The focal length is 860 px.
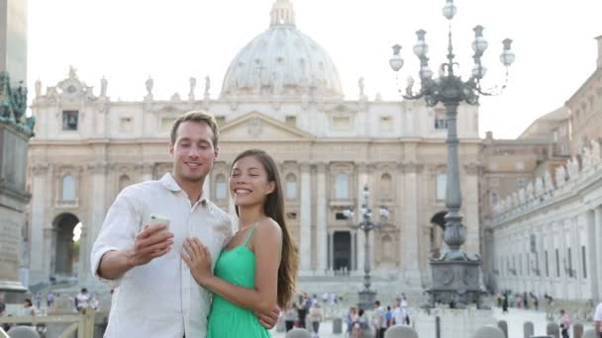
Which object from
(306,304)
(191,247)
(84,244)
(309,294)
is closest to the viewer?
(191,247)

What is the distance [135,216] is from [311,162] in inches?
2489

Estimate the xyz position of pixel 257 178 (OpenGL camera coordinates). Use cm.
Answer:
(-19, -4, -388)

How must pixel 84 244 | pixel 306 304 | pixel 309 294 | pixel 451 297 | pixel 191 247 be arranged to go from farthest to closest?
pixel 84 244, pixel 309 294, pixel 306 304, pixel 451 297, pixel 191 247

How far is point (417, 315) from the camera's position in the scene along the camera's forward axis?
15.8 m

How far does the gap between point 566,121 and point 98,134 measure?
39.0 meters

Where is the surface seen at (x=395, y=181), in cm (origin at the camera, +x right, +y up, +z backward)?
(736, -96, -6719)

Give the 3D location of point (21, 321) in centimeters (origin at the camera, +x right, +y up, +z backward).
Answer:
(-228, -125, -705)

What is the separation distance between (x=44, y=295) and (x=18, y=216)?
47033 mm

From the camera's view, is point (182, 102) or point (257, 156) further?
point (182, 102)

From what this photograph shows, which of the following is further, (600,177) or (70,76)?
(70,76)

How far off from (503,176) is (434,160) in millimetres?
12452

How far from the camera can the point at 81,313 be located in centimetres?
714

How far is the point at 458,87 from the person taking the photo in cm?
1688

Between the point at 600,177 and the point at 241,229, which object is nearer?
the point at 241,229

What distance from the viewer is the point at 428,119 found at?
6781cm

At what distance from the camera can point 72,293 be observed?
57938mm

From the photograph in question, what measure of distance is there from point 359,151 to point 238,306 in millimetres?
63848

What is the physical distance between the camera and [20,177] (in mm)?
11242

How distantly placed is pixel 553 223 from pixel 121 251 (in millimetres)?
42202

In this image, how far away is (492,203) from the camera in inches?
3039

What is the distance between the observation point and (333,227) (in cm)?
6688

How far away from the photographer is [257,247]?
3.59 meters
